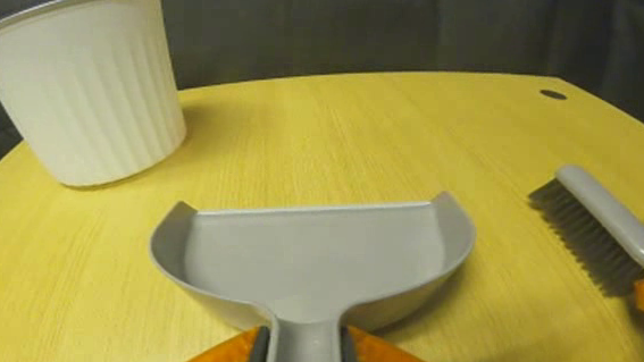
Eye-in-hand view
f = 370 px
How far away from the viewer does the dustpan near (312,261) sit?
~21.9 centimetres
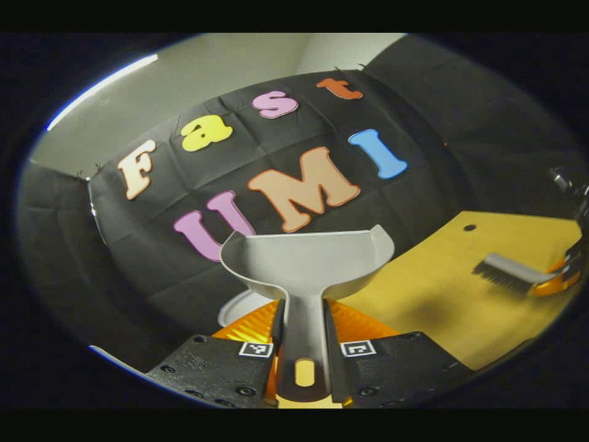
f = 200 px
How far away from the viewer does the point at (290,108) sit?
~60.1 centimetres
